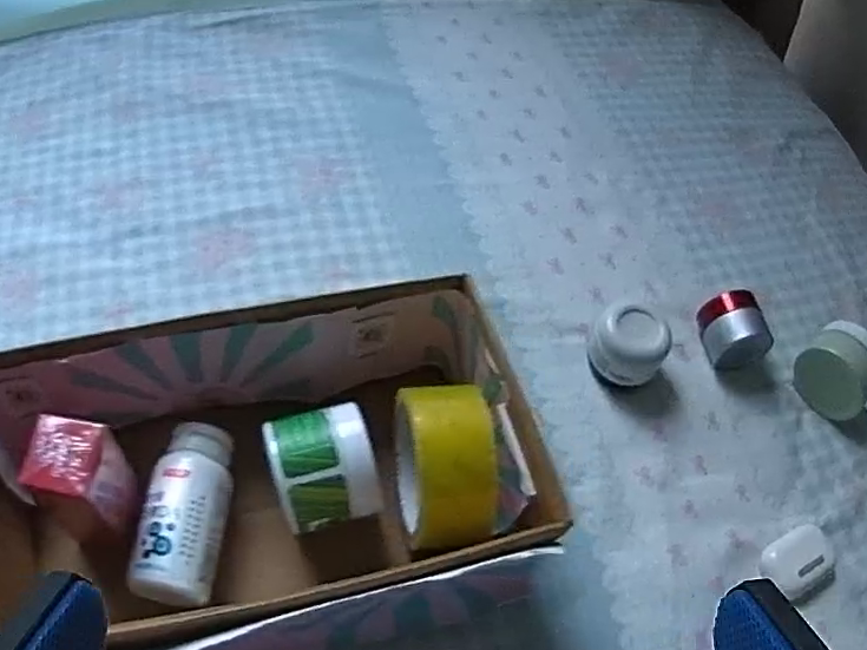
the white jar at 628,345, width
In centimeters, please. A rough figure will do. That'd be about 6 cm.
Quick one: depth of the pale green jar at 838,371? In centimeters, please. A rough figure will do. Around 49 cm.
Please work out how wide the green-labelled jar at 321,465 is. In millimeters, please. I'd say 56 mm.
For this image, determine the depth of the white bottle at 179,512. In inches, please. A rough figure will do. Maybe 15 in.
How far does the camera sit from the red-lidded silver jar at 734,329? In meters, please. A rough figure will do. Around 0.50 m.
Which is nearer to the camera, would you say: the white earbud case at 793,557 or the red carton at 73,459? That would be the red carton.
